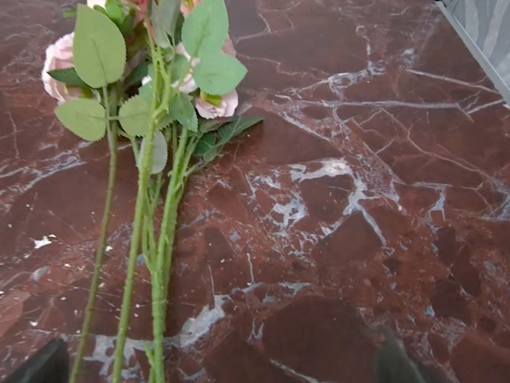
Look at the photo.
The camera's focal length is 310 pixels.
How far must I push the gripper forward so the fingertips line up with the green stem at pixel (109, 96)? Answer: 7.5 in
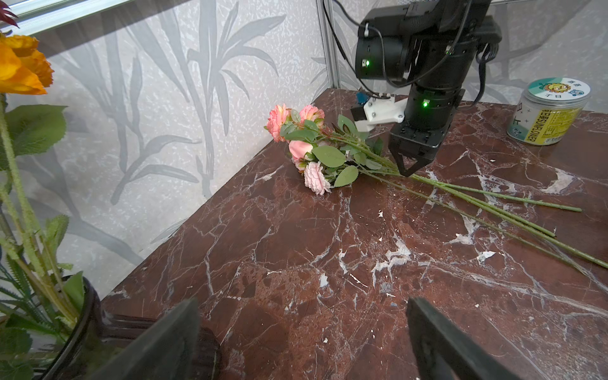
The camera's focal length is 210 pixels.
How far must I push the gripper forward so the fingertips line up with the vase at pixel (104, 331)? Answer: 2.3 in
